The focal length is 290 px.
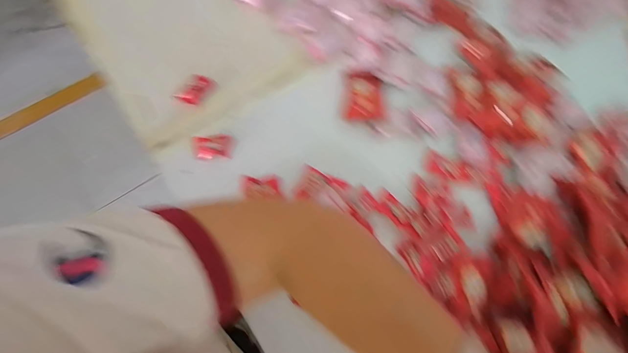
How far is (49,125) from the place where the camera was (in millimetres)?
1181

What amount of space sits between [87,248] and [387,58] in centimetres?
36.7

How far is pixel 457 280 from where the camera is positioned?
309mm

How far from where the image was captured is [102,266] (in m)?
0.138

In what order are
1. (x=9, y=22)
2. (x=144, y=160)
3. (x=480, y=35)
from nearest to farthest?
1. (x=144, y=160)
2. (x=480, y=35)
3. (x=9, y=22)

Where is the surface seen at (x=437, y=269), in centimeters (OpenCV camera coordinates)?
(13.4, 10.0, 31.5)

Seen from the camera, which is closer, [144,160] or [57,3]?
[144,160]

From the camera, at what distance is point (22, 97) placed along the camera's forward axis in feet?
4.357

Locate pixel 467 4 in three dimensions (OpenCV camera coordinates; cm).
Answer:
(21.4, -23.9, 40.6)

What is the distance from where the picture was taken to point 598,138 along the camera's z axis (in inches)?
13.83

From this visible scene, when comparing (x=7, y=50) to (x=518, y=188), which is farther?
(x=7, y=50)

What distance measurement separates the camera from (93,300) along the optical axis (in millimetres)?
130

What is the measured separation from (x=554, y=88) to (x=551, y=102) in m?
0.019

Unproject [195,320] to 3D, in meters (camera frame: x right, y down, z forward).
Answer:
(-0.061, 0.075, 0.151)

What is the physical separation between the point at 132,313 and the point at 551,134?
439mm

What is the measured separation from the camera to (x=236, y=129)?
0.369 m

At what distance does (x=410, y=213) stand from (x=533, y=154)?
162mm

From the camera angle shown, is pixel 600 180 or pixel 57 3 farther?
pixel 57 3

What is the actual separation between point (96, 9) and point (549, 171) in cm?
172.8

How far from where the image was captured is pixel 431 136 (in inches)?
14.13

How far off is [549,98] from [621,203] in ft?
0.459

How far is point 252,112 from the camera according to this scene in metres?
0.374

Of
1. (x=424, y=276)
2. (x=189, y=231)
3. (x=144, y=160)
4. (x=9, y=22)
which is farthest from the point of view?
(x=9, y=22)
